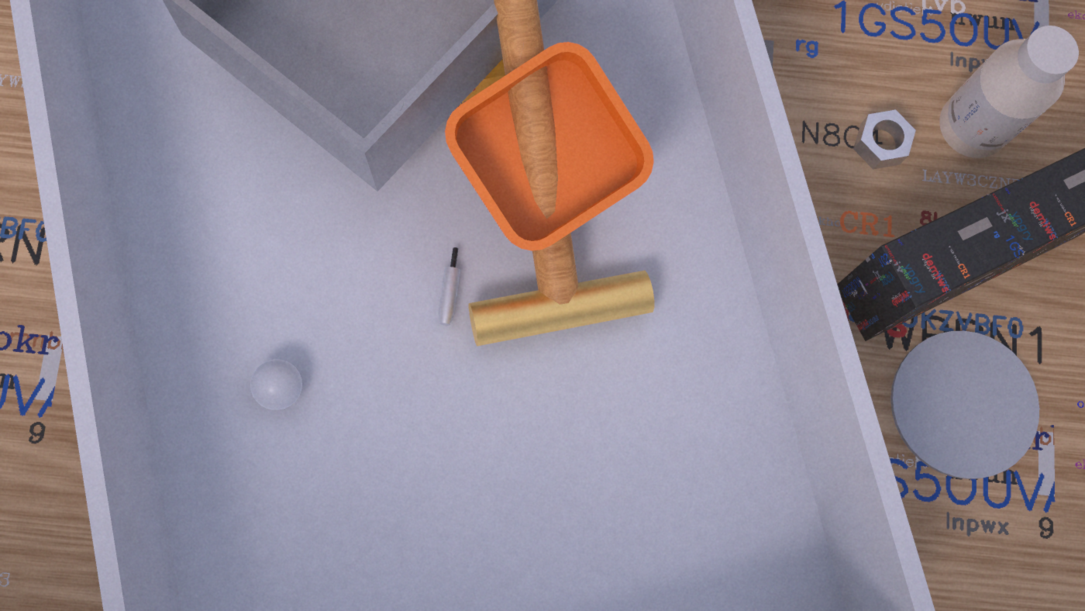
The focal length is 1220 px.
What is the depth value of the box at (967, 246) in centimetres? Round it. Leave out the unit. 69
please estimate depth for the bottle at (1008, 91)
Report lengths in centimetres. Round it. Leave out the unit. 72
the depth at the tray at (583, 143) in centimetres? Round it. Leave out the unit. 72
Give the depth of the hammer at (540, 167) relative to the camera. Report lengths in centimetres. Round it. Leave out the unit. 71
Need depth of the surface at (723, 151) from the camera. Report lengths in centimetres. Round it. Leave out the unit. 77
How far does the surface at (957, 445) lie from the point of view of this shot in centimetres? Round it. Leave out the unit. 75
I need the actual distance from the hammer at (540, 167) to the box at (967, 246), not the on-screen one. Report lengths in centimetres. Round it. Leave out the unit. 25
